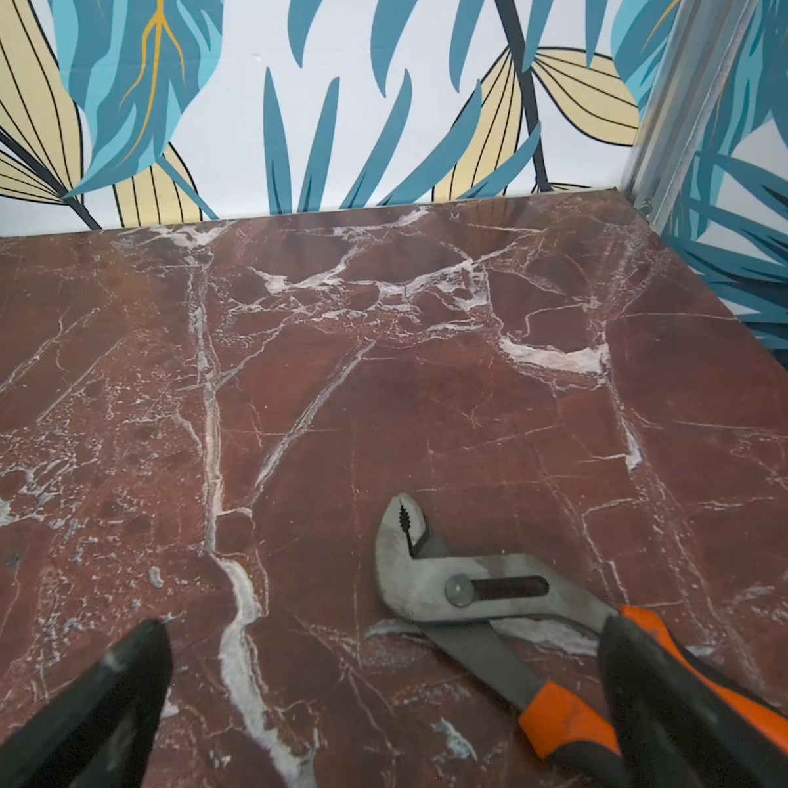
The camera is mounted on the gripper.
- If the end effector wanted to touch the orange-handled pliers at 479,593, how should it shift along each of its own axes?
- right by 1.4 in, then down by 2.1 in, then forward by 2.3 in
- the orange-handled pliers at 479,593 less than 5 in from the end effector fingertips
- yes
